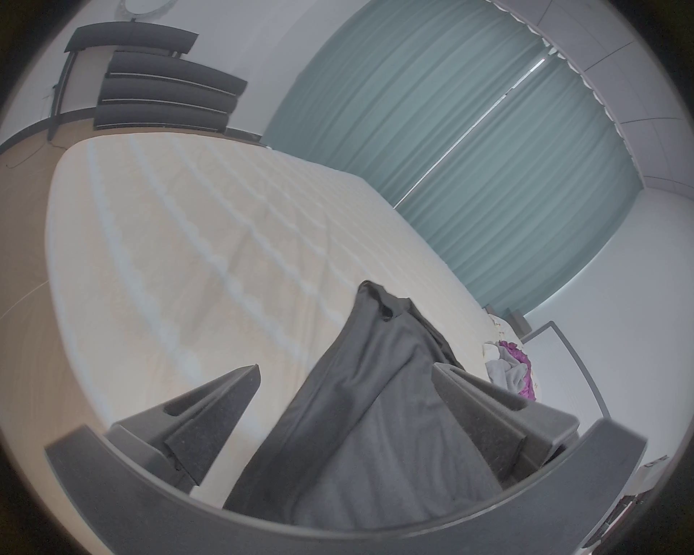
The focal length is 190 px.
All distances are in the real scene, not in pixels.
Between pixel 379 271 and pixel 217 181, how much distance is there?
349mm

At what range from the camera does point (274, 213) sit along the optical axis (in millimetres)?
288

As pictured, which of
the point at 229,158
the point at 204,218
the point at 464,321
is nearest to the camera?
the point at 204,218

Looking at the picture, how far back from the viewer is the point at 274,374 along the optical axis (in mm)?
145

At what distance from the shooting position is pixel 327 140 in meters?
1.498

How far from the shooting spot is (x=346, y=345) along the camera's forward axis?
211 mm

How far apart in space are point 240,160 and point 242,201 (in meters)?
0.163

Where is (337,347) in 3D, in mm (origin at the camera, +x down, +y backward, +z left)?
(77, -201, 10)

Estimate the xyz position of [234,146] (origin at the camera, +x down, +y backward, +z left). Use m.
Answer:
(-0.305, -0.339, 0.262)

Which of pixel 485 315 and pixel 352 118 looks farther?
pixel 352 118

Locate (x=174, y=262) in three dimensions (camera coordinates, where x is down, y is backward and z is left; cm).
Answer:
(-1.4, -13.5, 16.0)

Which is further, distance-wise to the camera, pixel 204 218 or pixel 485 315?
pixel 485 315

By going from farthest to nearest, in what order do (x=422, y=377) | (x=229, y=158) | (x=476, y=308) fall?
1. (x=476, y=308)
2. (x=229, y=158)
3. (x=422, y=377)

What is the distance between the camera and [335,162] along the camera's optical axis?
5.136ft

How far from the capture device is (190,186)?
0.195 meters

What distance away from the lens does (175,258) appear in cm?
13.7

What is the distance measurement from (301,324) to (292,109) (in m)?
2.197

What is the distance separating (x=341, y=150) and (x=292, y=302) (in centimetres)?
176.2

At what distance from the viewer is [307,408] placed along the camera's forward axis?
138 millimetres

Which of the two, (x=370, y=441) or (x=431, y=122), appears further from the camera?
(x=431, y=122)

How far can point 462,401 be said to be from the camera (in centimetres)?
6.2

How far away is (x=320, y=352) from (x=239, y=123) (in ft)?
7.296

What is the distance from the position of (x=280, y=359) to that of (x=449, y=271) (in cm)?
124.6
